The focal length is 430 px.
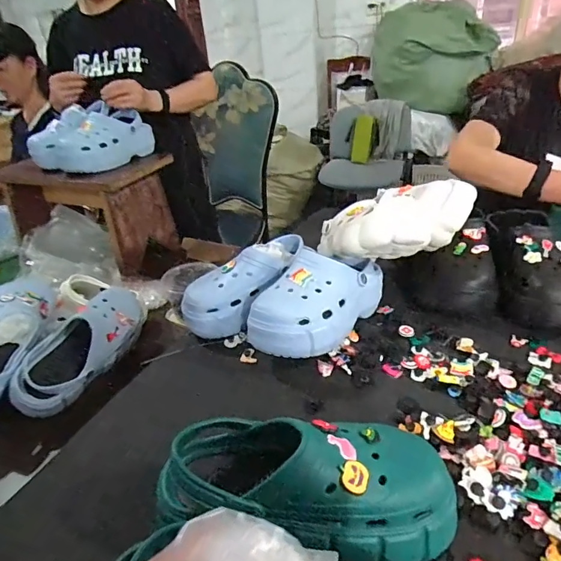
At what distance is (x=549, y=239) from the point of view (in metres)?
0.68

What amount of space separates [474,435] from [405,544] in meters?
0.17

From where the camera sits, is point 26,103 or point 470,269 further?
point 26,103

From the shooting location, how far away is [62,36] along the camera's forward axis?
1.19 m

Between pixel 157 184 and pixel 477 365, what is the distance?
87.3 cm

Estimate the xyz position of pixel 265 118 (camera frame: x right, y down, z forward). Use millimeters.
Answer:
(-69, -733, 1937)

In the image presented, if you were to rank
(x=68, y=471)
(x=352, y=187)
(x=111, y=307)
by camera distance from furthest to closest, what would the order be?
(x=352, y=187)
(x=111, y=307)
(x=68, y=471)

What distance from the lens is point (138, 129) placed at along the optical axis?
108.0 cm

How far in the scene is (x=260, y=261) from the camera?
68.3 centimetres

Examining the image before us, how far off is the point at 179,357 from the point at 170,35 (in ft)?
3.36

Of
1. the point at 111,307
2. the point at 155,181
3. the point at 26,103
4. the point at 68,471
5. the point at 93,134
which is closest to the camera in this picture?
the point at 68,471

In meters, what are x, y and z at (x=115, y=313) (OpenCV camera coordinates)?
(-0.290, 0.057, 0.754)

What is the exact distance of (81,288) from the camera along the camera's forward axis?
875 millimetres

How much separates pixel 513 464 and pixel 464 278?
293 mm

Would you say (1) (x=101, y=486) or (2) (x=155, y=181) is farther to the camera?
(2) (x=155, y=181)

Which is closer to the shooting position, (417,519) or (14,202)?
(417,519)

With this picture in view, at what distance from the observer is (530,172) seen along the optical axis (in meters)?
0.80

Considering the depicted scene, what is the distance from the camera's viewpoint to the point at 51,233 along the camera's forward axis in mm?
1150

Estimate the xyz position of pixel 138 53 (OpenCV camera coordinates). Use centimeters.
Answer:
(-38.1, -60.8, 115.1)

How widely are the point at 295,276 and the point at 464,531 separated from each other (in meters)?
0.36

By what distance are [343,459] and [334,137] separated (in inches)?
94.74

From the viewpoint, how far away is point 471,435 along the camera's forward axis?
0.47m

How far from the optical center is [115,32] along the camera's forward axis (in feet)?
3.81
